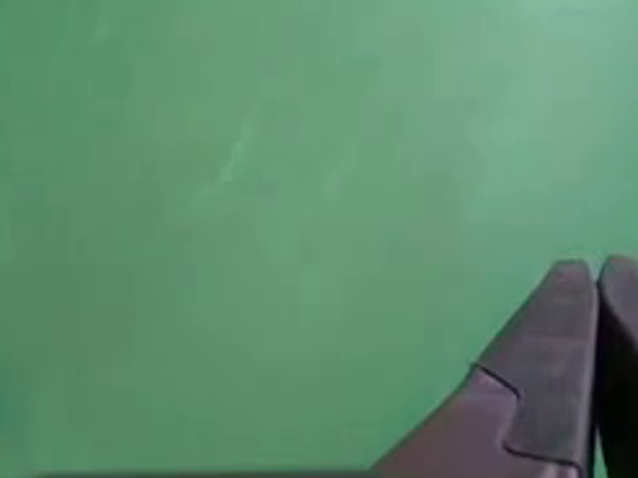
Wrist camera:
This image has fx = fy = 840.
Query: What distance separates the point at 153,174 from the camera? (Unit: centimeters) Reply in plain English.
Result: I'd say 16.8 centimeters.
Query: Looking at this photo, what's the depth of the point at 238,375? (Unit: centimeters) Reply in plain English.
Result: Estimated at 15.6 centimeters.
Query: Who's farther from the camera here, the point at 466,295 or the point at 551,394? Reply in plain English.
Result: The point at 466,295 is more distant.
